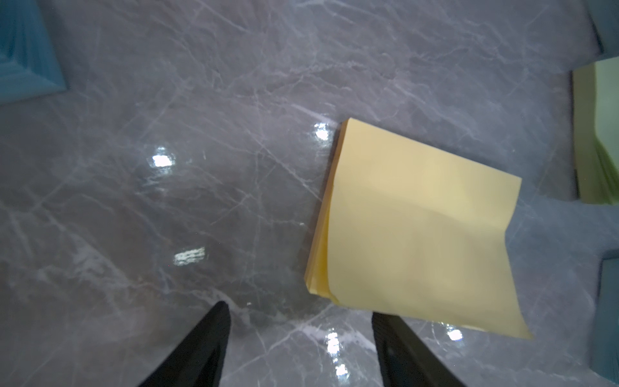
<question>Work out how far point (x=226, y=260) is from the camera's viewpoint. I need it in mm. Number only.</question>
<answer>105</answer>
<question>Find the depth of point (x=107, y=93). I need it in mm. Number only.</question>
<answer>90</answer>
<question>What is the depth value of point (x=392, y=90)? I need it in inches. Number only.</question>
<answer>4.3</answer>
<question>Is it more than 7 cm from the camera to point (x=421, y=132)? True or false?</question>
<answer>true</answer>
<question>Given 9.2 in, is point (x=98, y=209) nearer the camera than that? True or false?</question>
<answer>true</answer>
